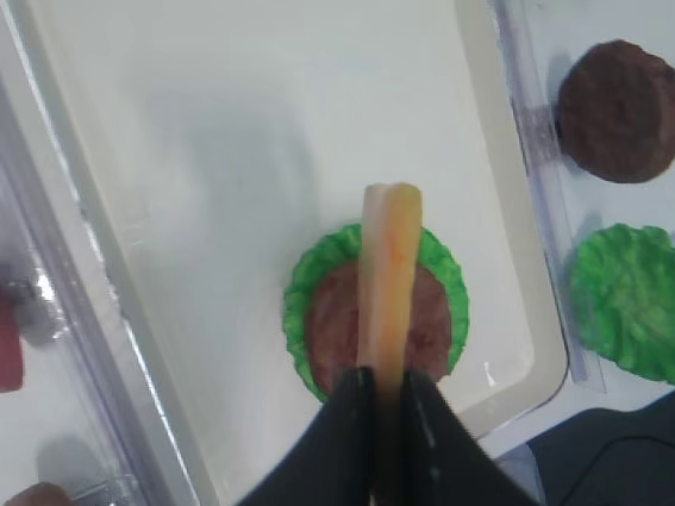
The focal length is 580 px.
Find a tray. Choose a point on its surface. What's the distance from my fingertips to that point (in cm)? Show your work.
Where the fingertips would meet: pixel (387, 394), depth ≈ 12.1 cm
Tray: pixel (229, 127), depth ≈ 32.5 cm
Ahead = object depth - fingertip depth = 32.5 - 12.1 = 20.4 cm
Right of the fingertips ≈ -8.6 cm
Down from the fingertips ≈ -10.1 cm
Total distance = √(ahead² + right² + down²) = √(20.4² + (-8.6)² + (-10.1)²) = 24.3 cm
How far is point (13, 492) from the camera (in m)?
0.299
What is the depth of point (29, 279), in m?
0.293
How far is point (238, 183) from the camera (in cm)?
32.9
